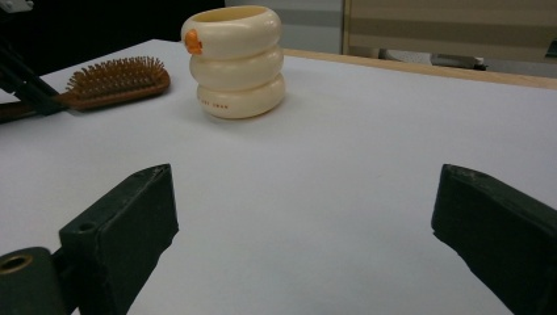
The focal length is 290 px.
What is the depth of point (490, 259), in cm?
7.5
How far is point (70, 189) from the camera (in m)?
0.242
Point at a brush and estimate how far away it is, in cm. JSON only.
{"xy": [117, 82], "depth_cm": 38.2}
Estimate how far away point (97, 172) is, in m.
0.259
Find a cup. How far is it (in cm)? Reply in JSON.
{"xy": [230, 36], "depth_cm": 25.8}
